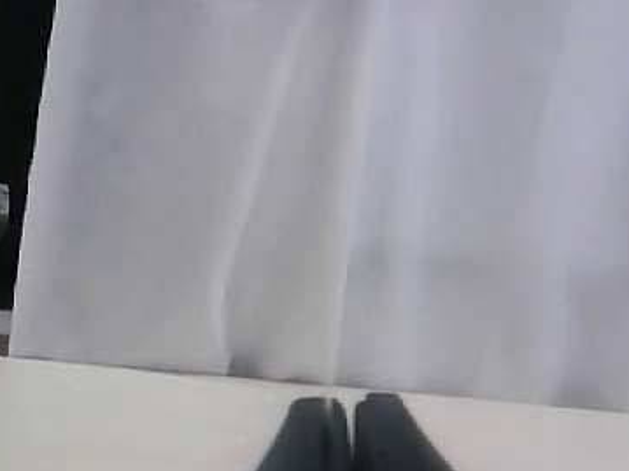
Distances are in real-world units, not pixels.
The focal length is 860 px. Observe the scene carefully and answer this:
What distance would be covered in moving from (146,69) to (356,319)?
0.250 metres

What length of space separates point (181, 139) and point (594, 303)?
14.08 inches

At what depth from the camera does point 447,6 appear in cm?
62.6

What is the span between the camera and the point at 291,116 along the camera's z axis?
632 millimetres

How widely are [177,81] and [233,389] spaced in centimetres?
24.1

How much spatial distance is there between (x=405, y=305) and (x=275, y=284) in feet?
0.349

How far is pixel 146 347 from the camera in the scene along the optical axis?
2.264 feet

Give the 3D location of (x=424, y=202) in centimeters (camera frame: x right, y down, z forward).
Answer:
(8.6, -2.6, 66.9)

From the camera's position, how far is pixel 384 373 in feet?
2.323

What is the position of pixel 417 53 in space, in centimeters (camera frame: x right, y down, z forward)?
(7.5, -13.3, 63.2)

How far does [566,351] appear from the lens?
2.348 feet

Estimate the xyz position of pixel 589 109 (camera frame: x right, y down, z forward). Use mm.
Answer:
(208, -95, 650)

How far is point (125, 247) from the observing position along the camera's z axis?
660 millimetres

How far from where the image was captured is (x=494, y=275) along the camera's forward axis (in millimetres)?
686

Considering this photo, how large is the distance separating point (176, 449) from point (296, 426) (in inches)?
19.88

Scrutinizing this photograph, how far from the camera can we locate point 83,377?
2.202 ft

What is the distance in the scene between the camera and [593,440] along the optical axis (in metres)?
0.668

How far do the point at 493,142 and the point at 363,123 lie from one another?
105 millimetres
